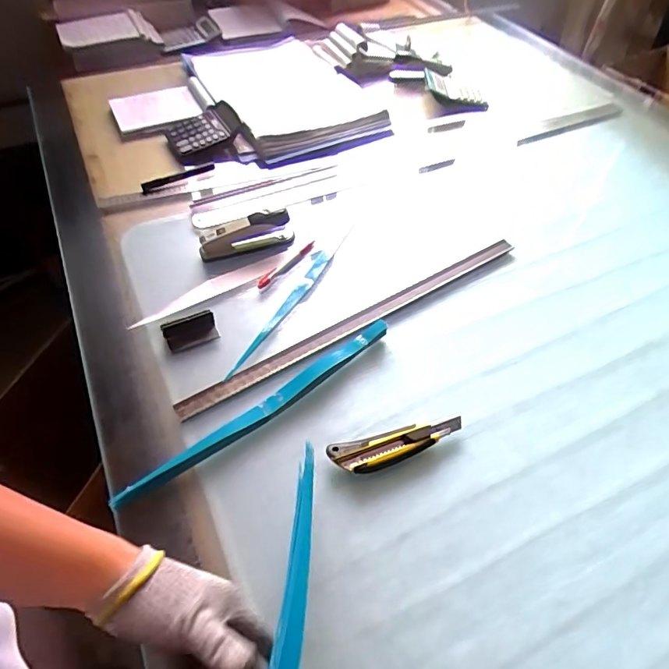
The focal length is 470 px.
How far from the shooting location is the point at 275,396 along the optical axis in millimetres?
569

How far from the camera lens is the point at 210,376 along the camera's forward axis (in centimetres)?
58.9

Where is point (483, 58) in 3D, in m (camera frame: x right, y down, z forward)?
(0.355, -0.661, 1.127)

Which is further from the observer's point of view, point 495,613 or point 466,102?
point 466,102

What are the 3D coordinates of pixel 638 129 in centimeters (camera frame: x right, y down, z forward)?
(65.0, -43.8, 100.8)

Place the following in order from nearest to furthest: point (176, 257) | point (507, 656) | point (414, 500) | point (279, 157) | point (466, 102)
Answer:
1. point (507, 656)
2. point (414, 500)
3. point (176, 257)
4. point (279, 157)
5. point (466, 102)

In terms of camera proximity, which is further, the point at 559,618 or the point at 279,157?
the point at 279,157

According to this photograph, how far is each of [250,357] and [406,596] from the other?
324mm

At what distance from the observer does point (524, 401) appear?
0.607 meters

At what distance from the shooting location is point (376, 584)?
1.557ft

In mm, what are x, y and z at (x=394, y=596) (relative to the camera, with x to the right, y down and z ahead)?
(60, 261, 469)

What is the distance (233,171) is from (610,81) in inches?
56.68

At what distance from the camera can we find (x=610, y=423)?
594 millimetres

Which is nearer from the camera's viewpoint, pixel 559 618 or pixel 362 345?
pixel 559 618

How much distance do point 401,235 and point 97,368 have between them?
1.996 feet

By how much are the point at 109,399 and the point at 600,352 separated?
657mm

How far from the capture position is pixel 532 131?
3.305 feet

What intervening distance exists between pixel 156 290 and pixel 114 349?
0.508 feet

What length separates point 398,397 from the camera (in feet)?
1.979

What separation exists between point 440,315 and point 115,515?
0.474 meters

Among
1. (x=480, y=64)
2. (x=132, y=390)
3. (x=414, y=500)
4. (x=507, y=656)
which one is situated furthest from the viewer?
(x=480, y=64)

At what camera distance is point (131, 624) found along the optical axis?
34.6 centimetres

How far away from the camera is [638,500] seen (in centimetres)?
53.6
